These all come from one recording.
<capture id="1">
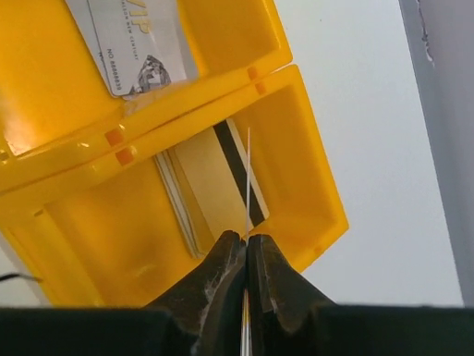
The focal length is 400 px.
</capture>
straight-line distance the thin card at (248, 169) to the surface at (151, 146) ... 121 mm
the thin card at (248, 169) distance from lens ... 298 mm
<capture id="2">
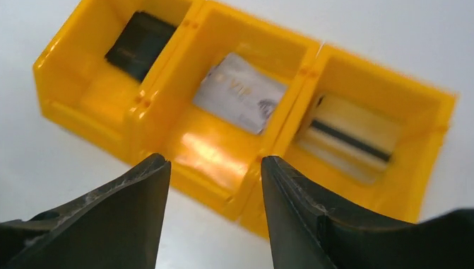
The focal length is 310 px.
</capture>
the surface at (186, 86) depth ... 318 mm
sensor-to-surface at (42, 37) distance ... 383 mm
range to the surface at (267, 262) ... 304 mm
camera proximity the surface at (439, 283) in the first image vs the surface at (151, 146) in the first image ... The surface at (151, 146) in the first image
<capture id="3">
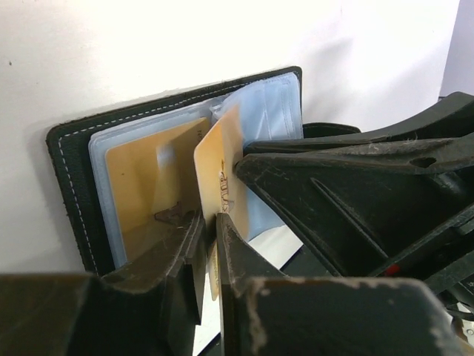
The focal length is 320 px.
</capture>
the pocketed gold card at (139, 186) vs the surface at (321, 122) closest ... The pocketed gold card at (139, 186)
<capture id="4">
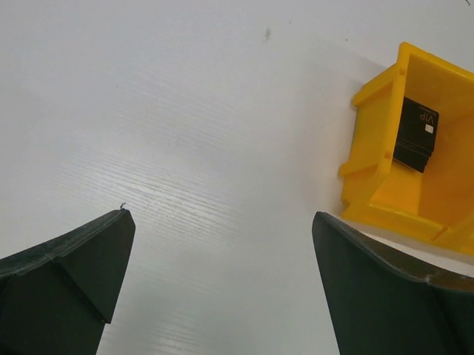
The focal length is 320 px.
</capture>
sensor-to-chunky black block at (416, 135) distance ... 375 mm
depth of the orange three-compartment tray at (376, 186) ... 293 mm
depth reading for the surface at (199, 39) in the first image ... 279 mm
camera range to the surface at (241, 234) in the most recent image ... 319 mm
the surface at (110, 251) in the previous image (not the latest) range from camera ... 129 mm
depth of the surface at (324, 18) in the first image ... 366 mm
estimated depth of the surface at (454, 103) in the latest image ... 366 mm
